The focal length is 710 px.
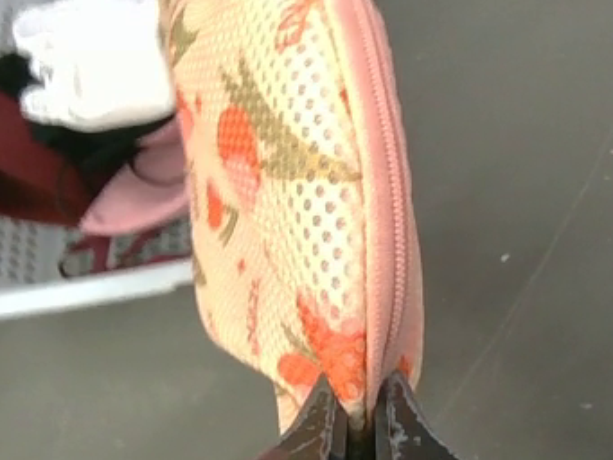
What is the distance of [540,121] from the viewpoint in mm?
508

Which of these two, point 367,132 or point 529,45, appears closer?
point 367,132

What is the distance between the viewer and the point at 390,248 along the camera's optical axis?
12.1 centimetres

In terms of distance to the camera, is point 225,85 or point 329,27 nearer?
point 329,27

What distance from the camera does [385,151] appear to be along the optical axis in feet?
0.405

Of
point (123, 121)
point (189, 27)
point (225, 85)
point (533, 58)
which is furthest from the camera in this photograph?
point (533, 58)

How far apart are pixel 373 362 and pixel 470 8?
0.502m

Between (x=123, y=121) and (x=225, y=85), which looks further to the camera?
(x=123, y=121)

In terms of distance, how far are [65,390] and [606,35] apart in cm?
49.2

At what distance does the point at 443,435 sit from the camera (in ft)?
1.467

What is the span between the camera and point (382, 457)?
9.7cm

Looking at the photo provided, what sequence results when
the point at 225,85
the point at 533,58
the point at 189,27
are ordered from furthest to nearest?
the point at 533,58 > the point at 189,27 > the point at 225,85

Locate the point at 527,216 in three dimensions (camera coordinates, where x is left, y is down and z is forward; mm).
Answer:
(-155, -10, 484)

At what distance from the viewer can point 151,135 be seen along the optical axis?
528mm

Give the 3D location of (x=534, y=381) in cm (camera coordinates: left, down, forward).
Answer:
(-14.9, 9.9, 44.0)

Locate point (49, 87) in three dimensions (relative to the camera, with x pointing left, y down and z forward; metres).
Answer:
(0.157, -0.087, 0.461)

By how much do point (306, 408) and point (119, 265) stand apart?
453 millimetres

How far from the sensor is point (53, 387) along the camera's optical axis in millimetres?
561

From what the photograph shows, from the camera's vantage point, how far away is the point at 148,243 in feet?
1.823

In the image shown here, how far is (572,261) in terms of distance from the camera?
462mm

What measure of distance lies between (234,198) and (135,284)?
28.8 centimetres

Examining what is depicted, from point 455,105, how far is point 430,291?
14.9 centimetres

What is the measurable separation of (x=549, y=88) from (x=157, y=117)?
0.281 m
